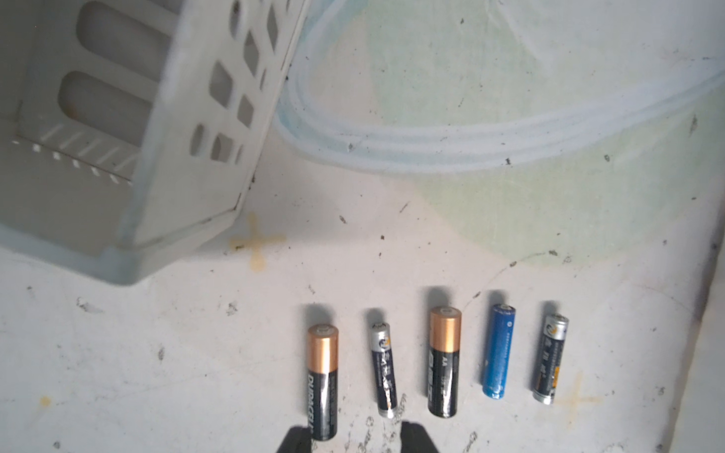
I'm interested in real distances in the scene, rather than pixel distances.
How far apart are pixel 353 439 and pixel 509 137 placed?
0.15m

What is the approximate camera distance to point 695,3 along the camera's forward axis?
15.3 centimetres

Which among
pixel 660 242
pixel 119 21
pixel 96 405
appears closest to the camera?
pixel 119 21

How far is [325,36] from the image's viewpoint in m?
0.13

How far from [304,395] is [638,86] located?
205 millimetres

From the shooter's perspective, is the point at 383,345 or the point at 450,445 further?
the point at 450,445

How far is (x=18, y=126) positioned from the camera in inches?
4.70

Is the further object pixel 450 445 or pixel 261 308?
pixel 450 445

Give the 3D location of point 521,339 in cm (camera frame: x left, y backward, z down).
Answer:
(-8.1, -17.0, 5.4)

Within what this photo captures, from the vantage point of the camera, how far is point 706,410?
0.17 m

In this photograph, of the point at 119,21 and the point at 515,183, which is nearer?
the point at 119,21

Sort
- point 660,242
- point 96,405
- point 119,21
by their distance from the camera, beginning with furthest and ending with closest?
point 660,242 → point 96,405 → point 119,21

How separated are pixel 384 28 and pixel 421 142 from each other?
0.04 metres

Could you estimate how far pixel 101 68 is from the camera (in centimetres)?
12.1

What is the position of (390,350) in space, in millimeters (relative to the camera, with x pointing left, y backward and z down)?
(-13, -154, 54)

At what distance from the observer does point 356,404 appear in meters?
0.16

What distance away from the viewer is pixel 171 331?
14.5 centimetres

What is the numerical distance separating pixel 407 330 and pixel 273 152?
0.10 meters

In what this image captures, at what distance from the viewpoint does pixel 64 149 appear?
123mm

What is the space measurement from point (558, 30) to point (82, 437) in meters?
0.27

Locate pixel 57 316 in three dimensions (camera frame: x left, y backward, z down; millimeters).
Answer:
(128, -137, 35)

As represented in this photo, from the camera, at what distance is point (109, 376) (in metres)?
0.14

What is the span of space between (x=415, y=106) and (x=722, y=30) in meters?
0.15
